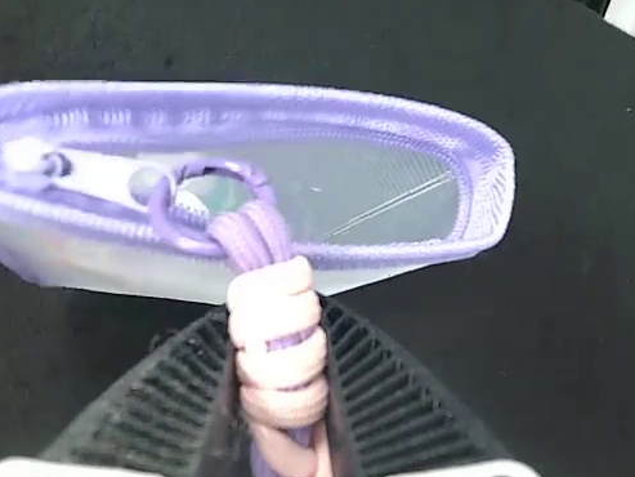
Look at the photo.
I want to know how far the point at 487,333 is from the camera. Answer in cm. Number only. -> 33.8
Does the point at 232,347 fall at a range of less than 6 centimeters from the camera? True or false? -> false
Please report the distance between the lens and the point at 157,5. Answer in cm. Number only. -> 33.4
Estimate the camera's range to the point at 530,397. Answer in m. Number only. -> 0.337
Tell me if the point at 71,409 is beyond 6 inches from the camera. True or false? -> true
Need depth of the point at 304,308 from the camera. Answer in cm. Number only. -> 11.8
